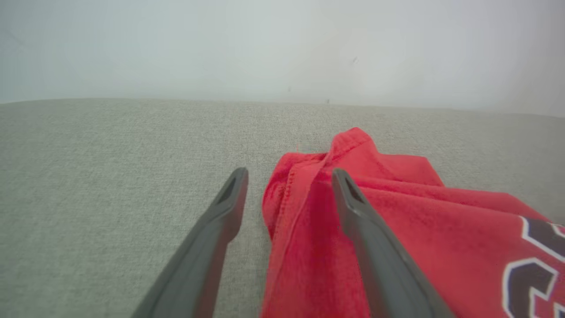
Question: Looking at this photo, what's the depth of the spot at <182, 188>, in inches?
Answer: approx. 6.2 in

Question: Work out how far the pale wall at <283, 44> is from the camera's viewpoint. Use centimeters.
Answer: approx. 36.8 cm

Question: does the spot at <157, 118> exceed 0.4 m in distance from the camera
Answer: nope

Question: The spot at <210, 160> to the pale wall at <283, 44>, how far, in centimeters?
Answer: approx. 29.0 cm

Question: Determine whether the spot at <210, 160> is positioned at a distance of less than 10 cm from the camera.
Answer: nope

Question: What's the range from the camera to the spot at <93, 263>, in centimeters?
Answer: approx. 11.6 cm

